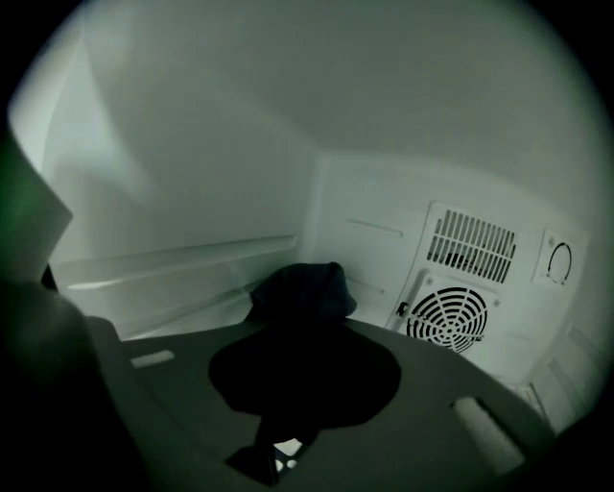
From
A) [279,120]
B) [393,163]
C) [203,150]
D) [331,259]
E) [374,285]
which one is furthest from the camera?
[331,259]

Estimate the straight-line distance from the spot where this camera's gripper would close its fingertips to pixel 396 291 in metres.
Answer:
0.091

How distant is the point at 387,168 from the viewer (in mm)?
115

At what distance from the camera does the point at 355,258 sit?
0.468ft

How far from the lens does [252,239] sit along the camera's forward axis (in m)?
0.112

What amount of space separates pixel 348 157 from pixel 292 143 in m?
0.057

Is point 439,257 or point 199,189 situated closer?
point 199,189

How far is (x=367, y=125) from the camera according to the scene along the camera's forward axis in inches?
3.18

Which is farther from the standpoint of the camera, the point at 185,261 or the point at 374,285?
the point at 374,285

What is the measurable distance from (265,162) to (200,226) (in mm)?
65

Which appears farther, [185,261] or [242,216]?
[242,216]

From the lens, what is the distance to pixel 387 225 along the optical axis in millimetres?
123

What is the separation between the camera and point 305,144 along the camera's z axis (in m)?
0.122

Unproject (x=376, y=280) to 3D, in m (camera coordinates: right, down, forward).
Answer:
(0.064, 0.036, 0.133)

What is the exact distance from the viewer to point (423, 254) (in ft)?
0.358

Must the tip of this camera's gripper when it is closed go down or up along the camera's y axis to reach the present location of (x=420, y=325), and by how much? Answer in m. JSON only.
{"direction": "down", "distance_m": 0.024}

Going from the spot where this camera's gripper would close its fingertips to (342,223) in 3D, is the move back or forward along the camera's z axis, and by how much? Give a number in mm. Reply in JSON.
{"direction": "forward", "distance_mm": 39}

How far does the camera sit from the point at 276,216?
12.7 centimetres

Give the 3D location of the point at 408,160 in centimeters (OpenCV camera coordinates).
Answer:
(8.5, -7.2, 10.3)

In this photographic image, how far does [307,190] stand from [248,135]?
8.2 centimetres

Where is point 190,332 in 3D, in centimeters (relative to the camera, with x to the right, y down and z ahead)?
(-8.9, 6.6, 7.8)

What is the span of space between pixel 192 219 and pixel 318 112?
10.4 cm

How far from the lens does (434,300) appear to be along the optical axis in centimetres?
10.0

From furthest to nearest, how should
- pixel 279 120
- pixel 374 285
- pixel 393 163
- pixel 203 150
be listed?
pixel 374 285, pixel 393 163, pixel 279 120, pixel 203 150

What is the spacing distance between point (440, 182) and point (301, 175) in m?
0.128

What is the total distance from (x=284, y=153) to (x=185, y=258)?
0.108 m

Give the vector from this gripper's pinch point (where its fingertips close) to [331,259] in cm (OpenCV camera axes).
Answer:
(2.9, -3.5, 5.0)
